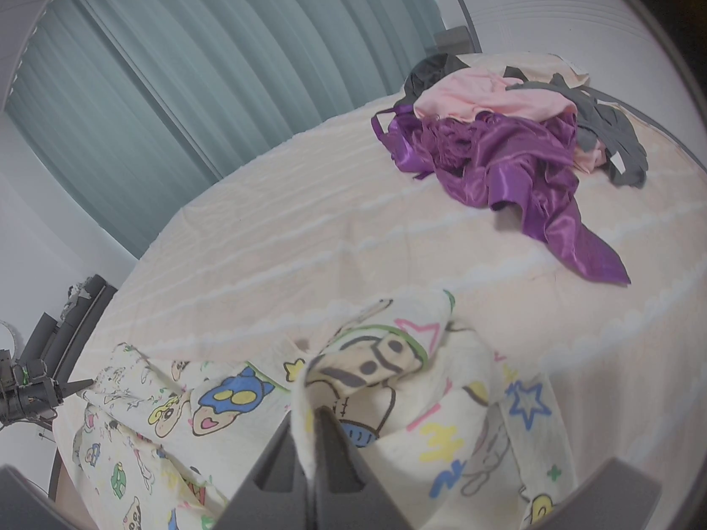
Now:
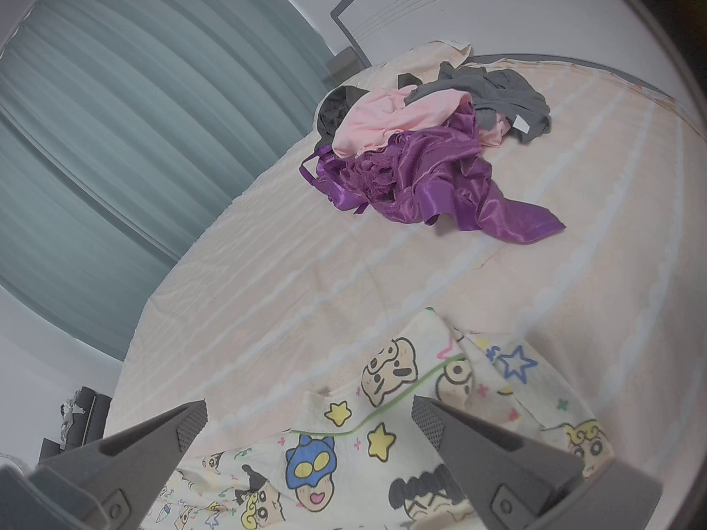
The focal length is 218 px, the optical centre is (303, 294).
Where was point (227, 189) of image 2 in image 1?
[292, 125]
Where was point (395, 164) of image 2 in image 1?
[476, 139]
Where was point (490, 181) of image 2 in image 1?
[572, 197]
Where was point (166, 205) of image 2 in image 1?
[226, 122]
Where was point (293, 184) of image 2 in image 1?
[360, 134]
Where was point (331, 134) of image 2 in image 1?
[417, 94]
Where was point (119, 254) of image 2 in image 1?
[166, 158]
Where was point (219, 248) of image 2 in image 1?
[263, 176]
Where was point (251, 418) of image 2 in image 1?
[227, 343]
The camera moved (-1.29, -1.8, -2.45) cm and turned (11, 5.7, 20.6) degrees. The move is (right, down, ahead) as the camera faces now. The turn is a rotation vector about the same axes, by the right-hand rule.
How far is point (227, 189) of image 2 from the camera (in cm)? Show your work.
In image 1: (292, 125)
Lens distortion: too large to triangulate
Depth by eye ≈ 129.6 cm
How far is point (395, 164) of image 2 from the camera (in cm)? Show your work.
In image 1: (476, 139)
Lens distortion: too large to triangulate
Depth by eye ≈ 22.8 cm
